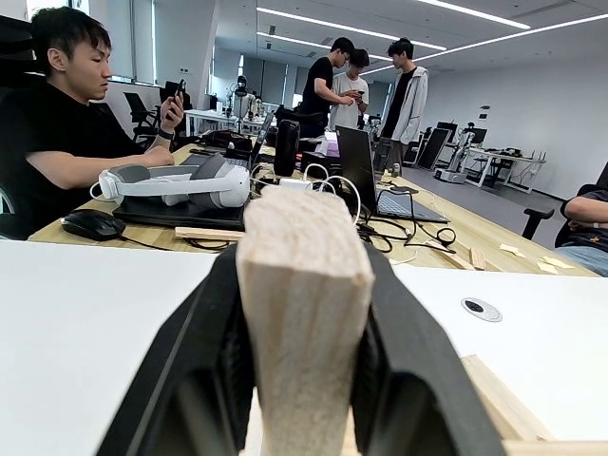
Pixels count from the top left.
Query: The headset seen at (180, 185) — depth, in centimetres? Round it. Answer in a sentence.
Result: From where the picture was taken, the headset seen at (180, 185) is about 55 centimetres away.
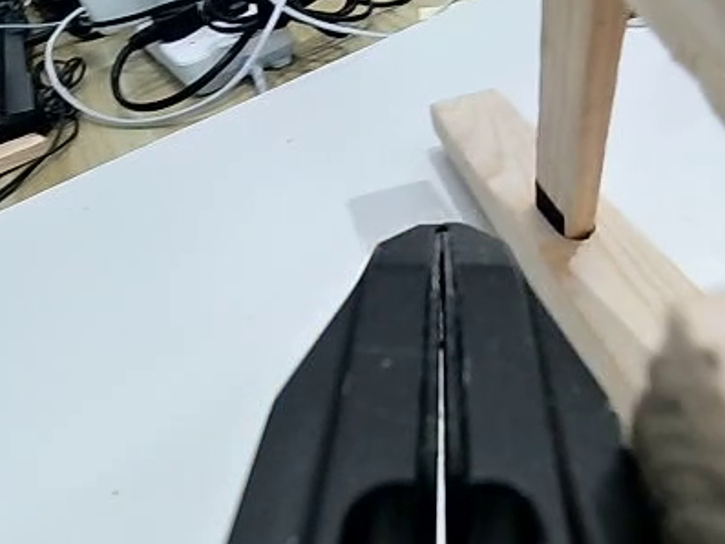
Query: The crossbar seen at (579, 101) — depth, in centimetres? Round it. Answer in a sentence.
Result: From where the picture was taken, the crossbar seen at (579, 101) is about 14 centimetres away.
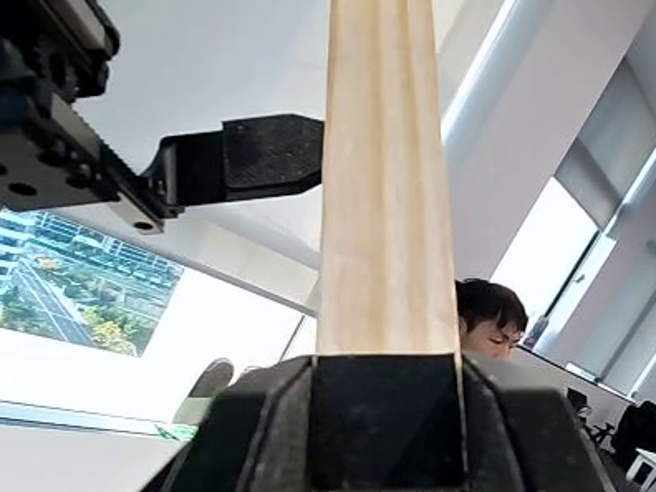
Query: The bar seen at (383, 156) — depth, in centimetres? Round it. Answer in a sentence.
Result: From where the picture was taken, the bar seen at (383, 156) is about 13 centimetres away.
